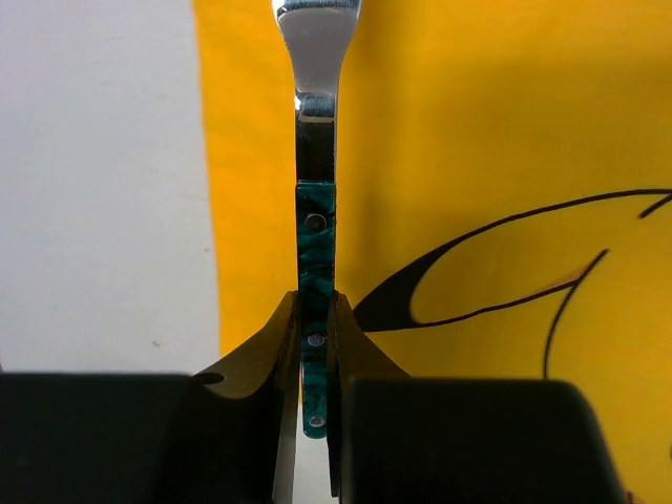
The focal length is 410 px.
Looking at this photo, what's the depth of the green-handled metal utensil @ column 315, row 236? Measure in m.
0.125 meters
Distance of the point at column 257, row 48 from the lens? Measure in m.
0.164 meters
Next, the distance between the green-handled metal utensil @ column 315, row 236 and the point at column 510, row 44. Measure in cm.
8.4 centimeters
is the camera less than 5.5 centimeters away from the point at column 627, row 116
nope
